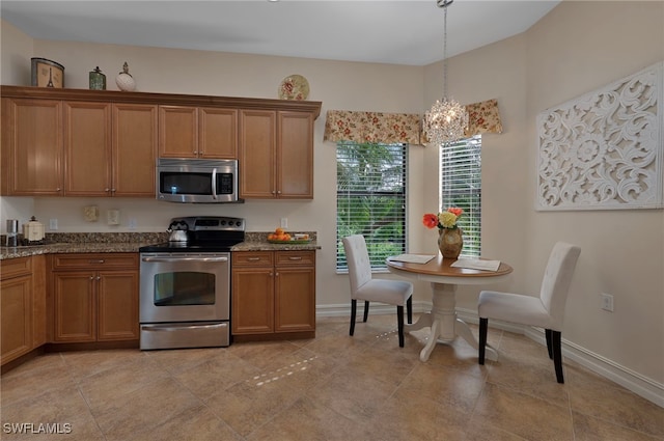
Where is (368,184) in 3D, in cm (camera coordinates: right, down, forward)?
(45, -44, 374)

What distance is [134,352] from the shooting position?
266 cm

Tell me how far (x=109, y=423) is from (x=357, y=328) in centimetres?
212

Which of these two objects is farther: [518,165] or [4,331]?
[518,165]

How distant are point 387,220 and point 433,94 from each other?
1597 mm

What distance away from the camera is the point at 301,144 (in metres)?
3.16

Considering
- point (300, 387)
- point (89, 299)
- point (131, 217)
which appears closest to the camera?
point (300, 387)

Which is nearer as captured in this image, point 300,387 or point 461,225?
point 300,387

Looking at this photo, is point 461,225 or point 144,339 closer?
point 144,339

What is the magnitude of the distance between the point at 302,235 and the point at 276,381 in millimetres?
1612

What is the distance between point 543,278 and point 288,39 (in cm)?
339

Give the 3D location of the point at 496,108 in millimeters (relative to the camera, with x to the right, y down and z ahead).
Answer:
(1720, -1172, 3195)

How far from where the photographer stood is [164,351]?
2684mm

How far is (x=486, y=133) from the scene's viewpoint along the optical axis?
3297mm

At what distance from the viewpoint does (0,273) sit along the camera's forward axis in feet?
7.29

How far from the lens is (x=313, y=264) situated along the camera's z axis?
294cm

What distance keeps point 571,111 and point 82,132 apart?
14.3 feet

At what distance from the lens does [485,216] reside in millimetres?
3363

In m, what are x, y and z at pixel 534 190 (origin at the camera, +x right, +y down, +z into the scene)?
(1.97, -0.29, 2.97)

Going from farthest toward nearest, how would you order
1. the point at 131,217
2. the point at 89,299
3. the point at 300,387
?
1. the point at 131,217
2. the point at 89,299
3. the point at 300,387

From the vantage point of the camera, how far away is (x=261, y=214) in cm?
344

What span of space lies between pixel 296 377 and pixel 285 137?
220 centimetres

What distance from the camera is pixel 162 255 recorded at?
2680mm
